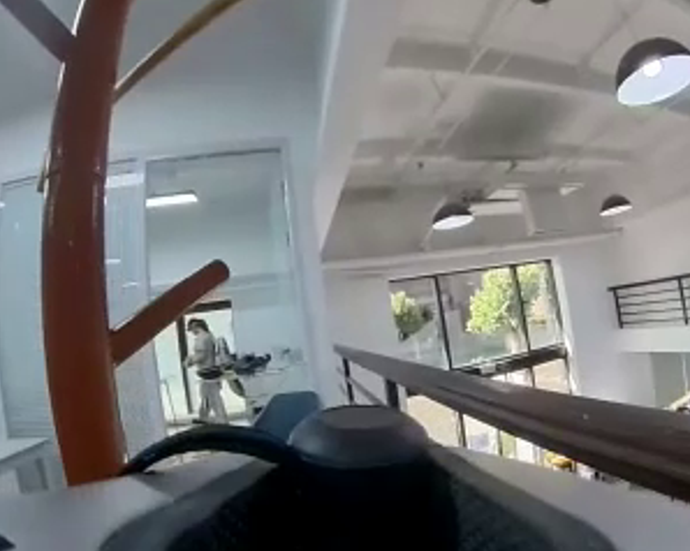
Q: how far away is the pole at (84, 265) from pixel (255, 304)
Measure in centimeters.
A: 248 centimetres
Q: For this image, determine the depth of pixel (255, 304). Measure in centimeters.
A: 256 centimetres
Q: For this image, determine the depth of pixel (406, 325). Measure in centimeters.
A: 575 centimetres
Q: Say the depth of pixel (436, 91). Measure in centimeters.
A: 334 centimetres
